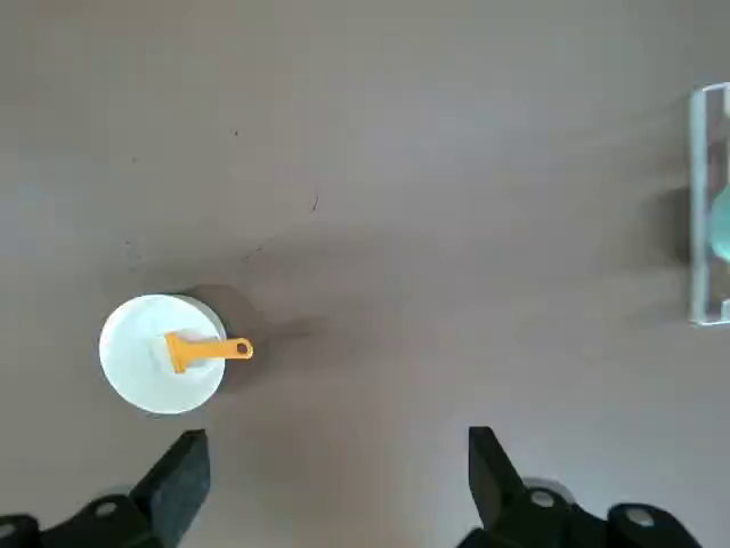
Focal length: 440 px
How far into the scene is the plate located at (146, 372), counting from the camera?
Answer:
The depth at the plate located at (146, 372) is 448 mm.
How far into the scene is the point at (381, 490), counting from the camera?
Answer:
The depth at the point at (381, 490) is 495 mm.
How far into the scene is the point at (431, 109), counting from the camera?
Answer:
The depth at the point at (431, 109) is 415 mm.
